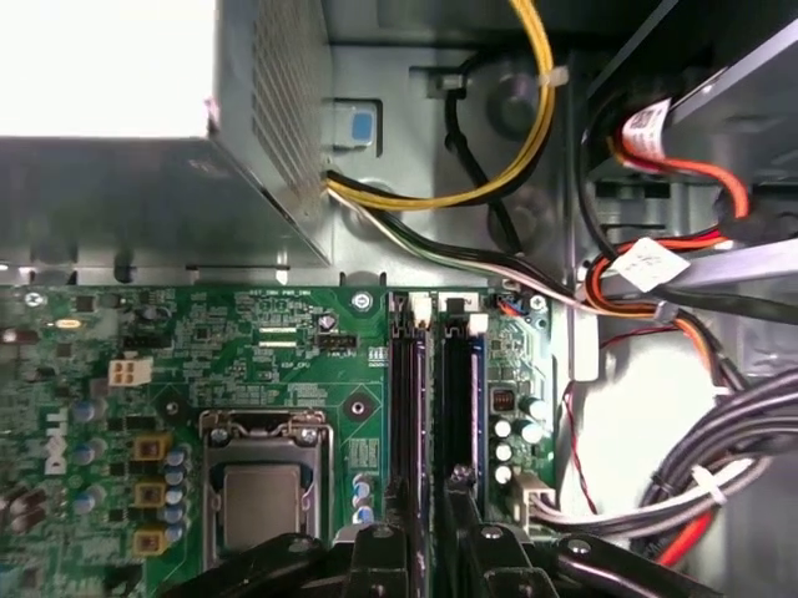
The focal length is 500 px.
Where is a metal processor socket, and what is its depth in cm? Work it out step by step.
Position in the image: (263, 487)
Edges: (203, 490), (333, 485)
Size in the image = √((333 - 203)² + (490 - 485)²) = 130 px
Actual size ≈ 5.1 cm
Depth = focal length · actual size / size in the image = 500 · 5.1 / 130 = 19.6 cm
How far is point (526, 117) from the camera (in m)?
0.219
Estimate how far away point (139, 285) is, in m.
0.201
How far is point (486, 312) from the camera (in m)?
0.205
